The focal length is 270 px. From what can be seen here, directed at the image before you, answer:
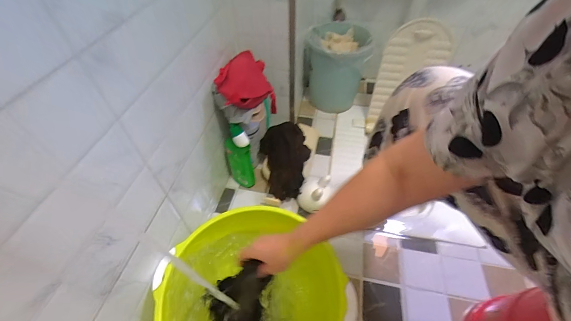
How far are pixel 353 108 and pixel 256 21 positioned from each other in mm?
527

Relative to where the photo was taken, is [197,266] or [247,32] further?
[247,32]

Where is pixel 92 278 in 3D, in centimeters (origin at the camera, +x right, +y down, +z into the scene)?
(-28.6, 17.5, 39.5)

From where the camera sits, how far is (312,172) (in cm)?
88.2

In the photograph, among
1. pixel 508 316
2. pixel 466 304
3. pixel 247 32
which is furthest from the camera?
pixel 247 32

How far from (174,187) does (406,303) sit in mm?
609

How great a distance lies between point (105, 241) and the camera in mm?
409

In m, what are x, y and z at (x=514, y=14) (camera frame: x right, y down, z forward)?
(0.849, -0.543, 0.988)

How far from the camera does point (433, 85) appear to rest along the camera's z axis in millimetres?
407

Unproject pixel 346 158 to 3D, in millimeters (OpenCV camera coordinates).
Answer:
(220, -8, 955)

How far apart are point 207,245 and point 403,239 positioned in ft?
1.725

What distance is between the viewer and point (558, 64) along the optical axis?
0.164 meters

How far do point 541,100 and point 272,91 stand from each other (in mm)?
626

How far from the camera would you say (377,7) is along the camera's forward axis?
979 millimetres

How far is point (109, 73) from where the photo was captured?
1.230 feet

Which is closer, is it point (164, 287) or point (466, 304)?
point (164, 287)

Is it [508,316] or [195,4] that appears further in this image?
[195,4]

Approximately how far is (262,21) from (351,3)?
467 millimetres

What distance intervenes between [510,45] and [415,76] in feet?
0.799

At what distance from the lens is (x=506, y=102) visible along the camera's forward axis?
20.2 centimetres

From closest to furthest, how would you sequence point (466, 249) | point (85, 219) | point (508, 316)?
1. point (85, 219)
2. point (508, 316)
3. point (466, 249)

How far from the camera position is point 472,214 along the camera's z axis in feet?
1.434

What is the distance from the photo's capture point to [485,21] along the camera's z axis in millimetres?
1010
